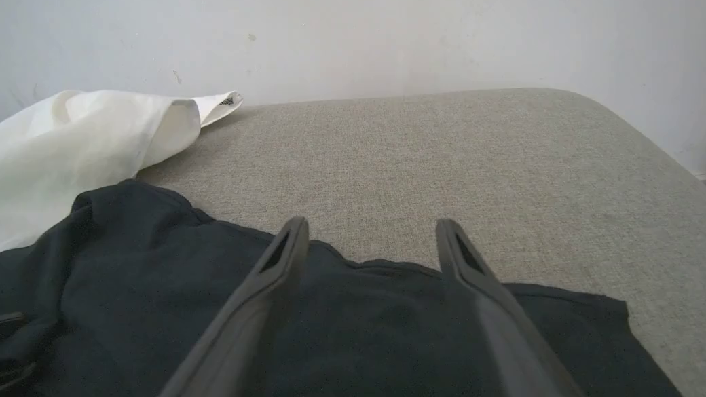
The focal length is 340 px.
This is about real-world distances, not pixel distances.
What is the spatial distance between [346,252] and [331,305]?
0.149ft

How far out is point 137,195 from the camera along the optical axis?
22.8cm

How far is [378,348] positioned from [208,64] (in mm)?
469

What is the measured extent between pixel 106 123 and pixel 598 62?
0.610 metres

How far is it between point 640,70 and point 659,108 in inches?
4.02

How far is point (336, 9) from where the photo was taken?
16.79 inches

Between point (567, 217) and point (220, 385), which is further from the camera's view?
point (567, 217)

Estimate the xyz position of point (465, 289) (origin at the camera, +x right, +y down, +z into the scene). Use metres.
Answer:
(0.027, 0.022, 0.081)

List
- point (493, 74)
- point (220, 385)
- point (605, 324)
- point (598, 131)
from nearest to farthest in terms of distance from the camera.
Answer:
point (220, 385)
point (605, 324)
point (598, 131)
point (493, 74)

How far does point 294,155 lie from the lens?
290 millimetres

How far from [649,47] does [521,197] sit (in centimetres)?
44.8

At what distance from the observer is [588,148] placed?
0.952 feet

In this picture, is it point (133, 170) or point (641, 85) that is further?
point (641, 85)

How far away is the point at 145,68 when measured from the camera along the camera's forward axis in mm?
484

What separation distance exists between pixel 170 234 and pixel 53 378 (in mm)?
87

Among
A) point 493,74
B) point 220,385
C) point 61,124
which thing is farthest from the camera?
point 493,74

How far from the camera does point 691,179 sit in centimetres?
26.6

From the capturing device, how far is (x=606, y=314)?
165 millimetres

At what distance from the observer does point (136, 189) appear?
0.230 m

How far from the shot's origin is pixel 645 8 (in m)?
0.419

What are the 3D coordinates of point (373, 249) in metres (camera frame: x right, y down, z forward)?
(0.012, 0.032, 0.208)

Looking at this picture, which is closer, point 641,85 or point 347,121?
point 347,121

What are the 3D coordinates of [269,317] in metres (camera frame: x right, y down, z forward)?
(-0.019, 0.027, 0.078)
